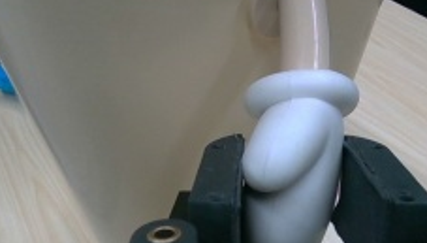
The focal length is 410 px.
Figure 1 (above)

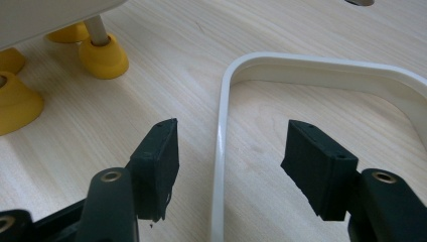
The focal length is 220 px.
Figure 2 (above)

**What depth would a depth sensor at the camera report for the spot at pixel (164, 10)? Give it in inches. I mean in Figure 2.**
~10.0 inches.

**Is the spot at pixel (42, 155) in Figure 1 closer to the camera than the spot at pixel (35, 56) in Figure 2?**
Nope.

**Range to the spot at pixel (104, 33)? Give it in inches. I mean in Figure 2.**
~6.7 inches.

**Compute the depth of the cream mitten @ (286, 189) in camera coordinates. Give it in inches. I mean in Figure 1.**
~3.5 inches.

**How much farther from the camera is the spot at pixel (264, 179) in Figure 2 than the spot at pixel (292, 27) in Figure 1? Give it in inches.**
2.0 inches.

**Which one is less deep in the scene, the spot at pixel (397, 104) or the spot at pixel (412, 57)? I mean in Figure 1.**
The spot at pixel (397, 104).

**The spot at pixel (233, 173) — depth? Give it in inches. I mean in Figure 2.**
~6.0 inches.

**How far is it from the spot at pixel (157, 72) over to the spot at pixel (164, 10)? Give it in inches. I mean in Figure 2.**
~4.0 inches.

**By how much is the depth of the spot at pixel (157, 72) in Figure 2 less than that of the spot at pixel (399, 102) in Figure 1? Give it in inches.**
8.8 inches.

